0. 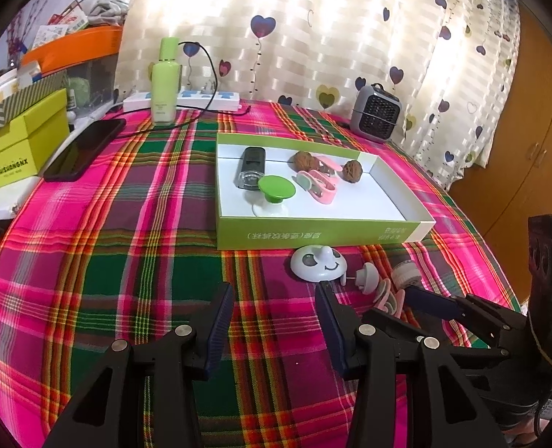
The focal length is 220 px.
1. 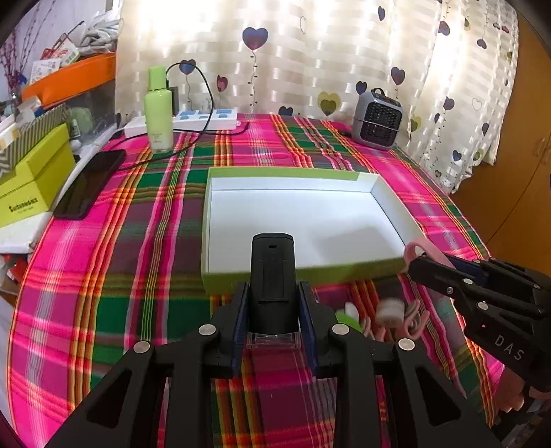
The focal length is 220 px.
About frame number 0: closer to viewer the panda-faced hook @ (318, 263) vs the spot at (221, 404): the spot at (221, 404)
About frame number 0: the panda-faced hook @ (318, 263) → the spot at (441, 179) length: 1020 mm
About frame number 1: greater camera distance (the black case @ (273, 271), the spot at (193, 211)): the spot at (193, 211)
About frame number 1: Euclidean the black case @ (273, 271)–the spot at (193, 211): 160 mm
